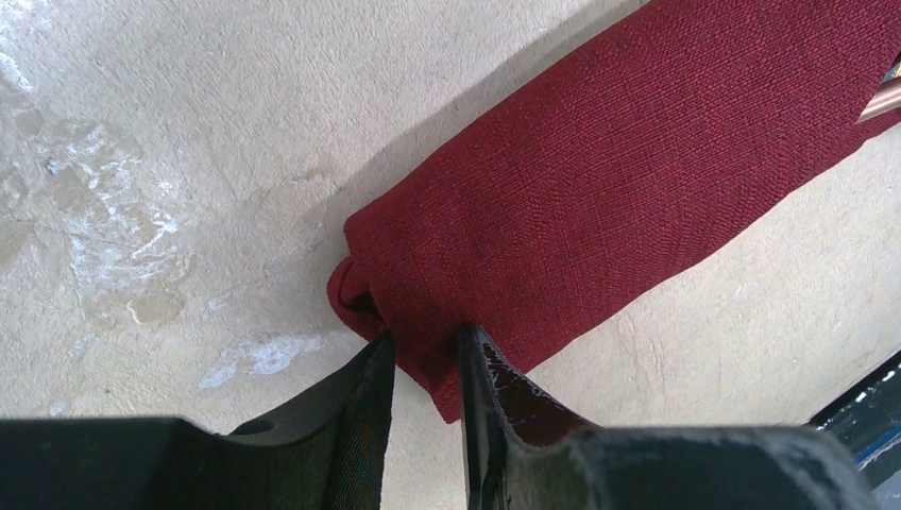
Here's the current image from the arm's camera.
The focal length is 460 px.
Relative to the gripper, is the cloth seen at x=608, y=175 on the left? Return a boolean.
false
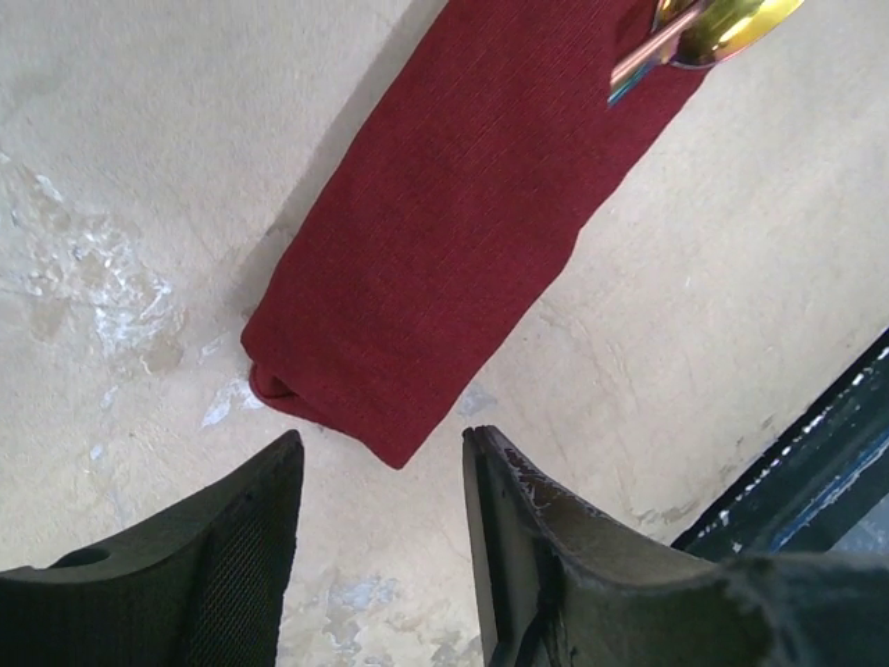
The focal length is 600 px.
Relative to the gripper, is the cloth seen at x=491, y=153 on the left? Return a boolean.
false
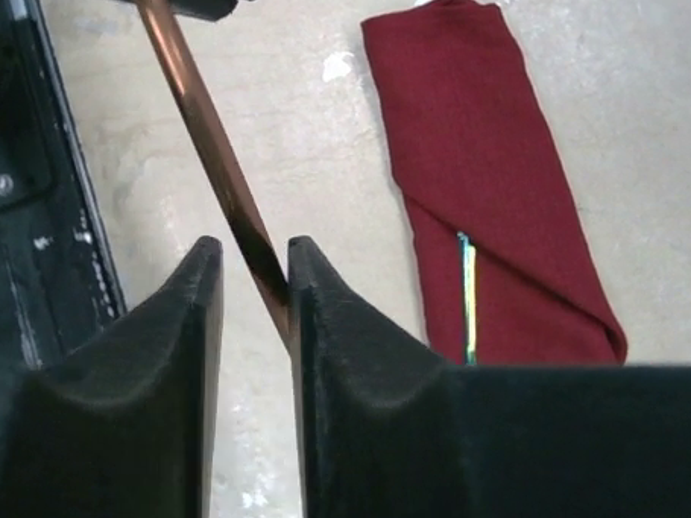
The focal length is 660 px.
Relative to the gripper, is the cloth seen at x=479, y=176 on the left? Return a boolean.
false
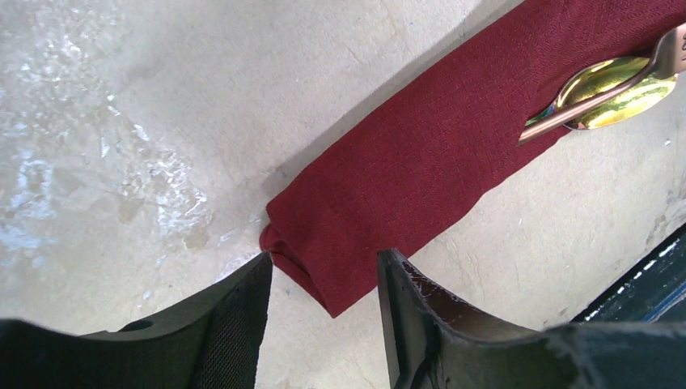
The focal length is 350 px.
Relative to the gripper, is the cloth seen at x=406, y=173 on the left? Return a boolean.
false
